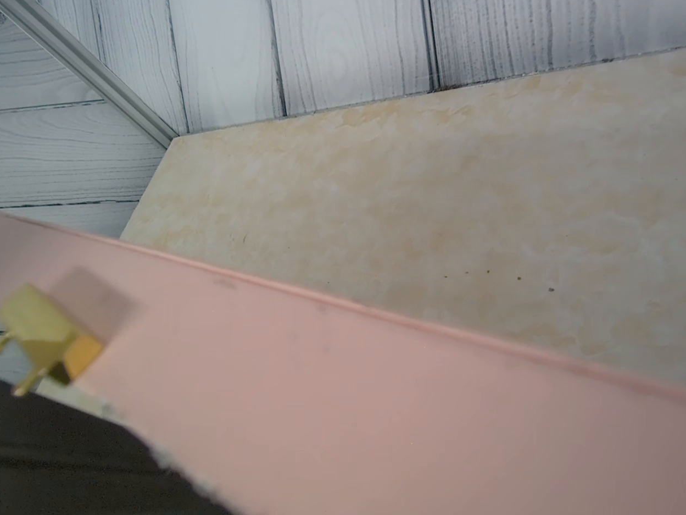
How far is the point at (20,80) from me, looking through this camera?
Roughly 0.539 m.

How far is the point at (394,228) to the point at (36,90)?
About 0.581 m, straight-line.

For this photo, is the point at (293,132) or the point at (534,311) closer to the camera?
It looks like the point at (534,311) is nearer.

